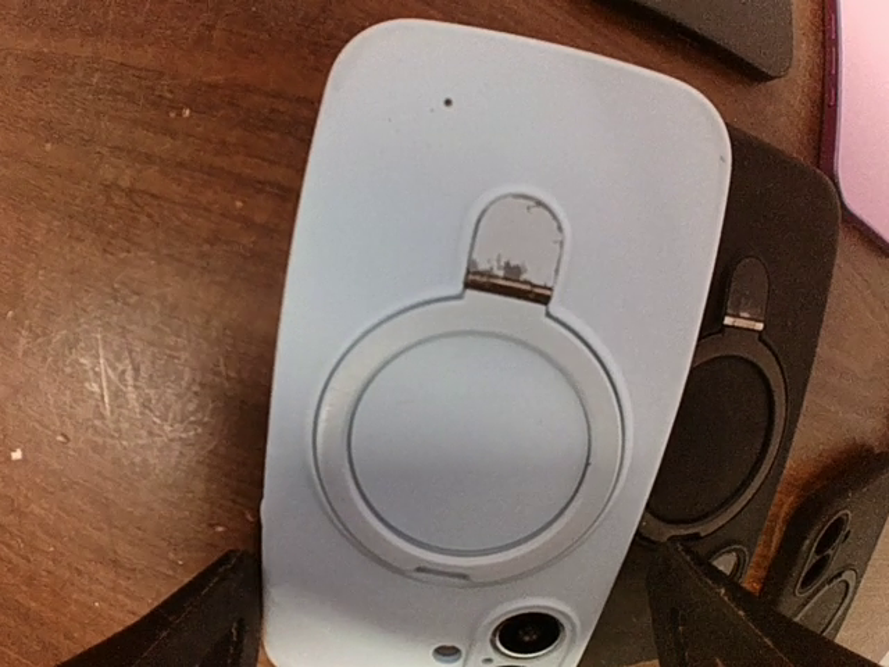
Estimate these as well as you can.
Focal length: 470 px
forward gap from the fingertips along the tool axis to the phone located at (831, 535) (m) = 0.020
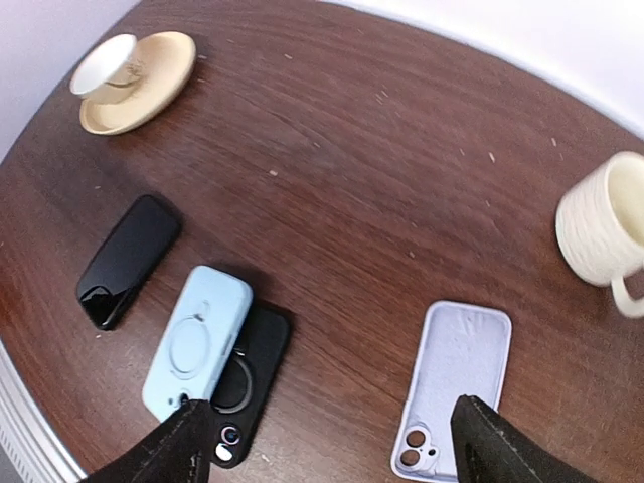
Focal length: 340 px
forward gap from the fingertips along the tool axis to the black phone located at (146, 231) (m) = 0.242
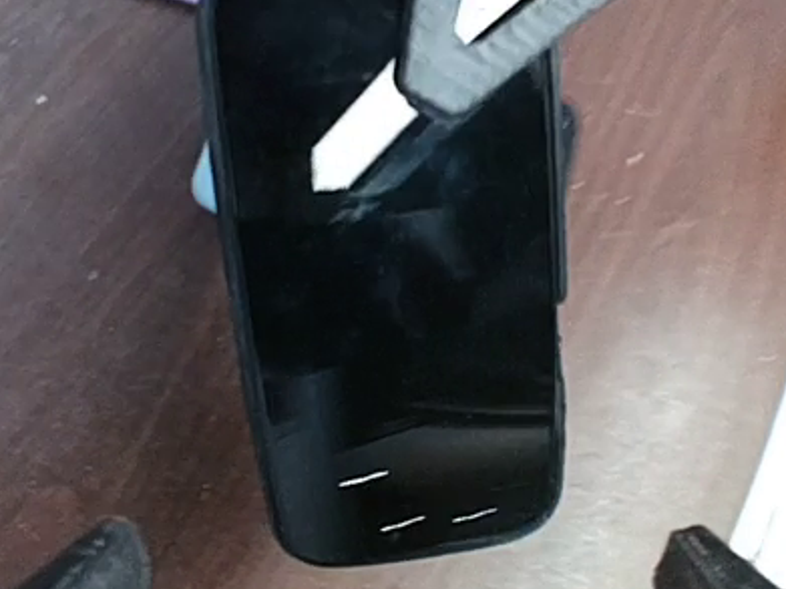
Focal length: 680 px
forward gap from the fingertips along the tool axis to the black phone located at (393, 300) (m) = 0.064
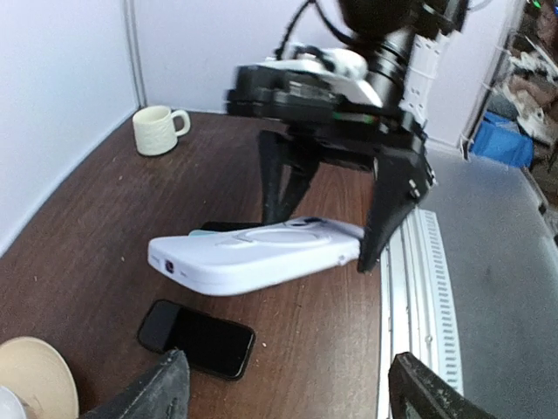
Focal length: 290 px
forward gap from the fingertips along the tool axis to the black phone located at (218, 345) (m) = 0.181
